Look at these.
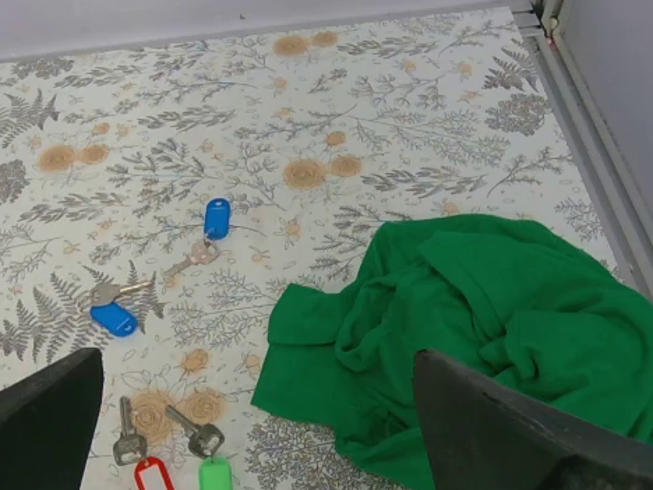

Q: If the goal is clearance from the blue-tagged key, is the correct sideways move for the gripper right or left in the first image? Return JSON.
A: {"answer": "right"}
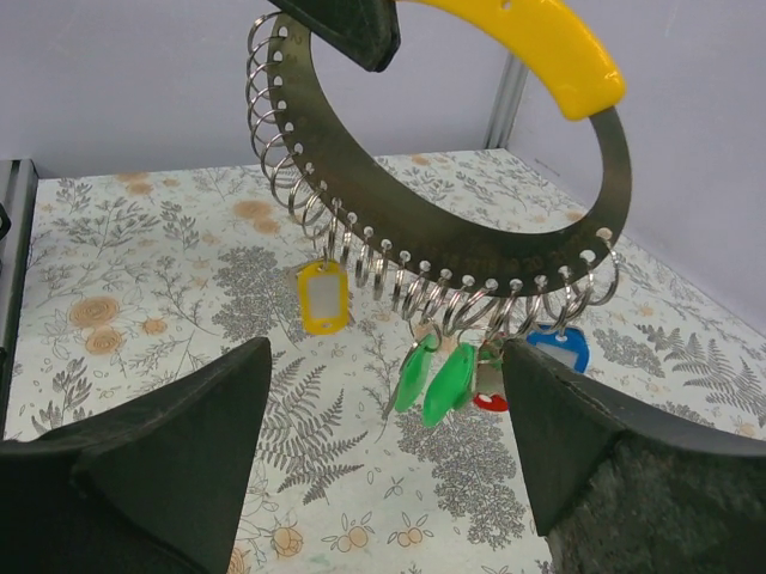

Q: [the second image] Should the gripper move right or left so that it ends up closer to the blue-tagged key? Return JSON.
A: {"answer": "right"}
